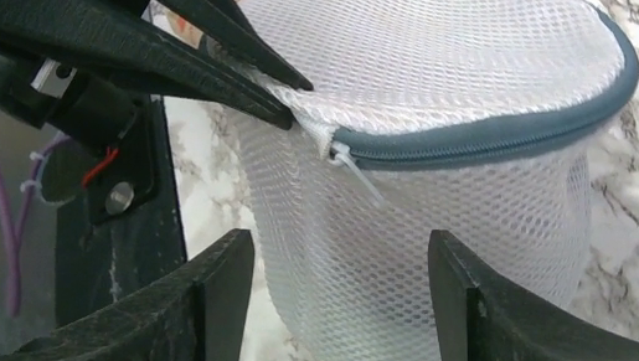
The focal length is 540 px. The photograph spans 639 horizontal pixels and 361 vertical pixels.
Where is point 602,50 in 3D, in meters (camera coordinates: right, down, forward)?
(0.089, -0.041, 0.161)

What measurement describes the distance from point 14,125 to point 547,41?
1.985ft

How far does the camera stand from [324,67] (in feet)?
0.554

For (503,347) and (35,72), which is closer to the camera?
(503,347)

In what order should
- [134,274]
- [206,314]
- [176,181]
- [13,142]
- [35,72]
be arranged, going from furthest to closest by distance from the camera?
[13,142], [176,181], [134,274], [35,72], [206,314]

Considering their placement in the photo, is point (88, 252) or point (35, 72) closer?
point (35, 72)

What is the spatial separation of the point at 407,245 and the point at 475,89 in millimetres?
54

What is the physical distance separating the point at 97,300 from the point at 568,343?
422mm

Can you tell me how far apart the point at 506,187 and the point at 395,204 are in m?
0.033

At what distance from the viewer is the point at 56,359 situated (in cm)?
6.4

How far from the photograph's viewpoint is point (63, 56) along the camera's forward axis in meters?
0.146

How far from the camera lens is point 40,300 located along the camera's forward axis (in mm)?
465

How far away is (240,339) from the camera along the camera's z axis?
0.132 m

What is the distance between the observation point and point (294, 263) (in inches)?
8.14

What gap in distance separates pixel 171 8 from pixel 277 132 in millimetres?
50

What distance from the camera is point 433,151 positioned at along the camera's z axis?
5.50 inches

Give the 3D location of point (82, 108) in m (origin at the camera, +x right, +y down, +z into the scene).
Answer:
(-0.196, -0.060, 0.462)

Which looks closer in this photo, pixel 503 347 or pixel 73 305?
pixel 503 347

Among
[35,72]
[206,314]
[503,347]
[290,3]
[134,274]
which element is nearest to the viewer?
[503,347]

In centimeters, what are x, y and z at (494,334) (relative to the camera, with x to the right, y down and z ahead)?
(2.6, 2.3, 7.7)

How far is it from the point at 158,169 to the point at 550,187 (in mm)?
371

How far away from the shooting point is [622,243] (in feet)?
0.883

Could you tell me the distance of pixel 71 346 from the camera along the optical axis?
0.241 feet
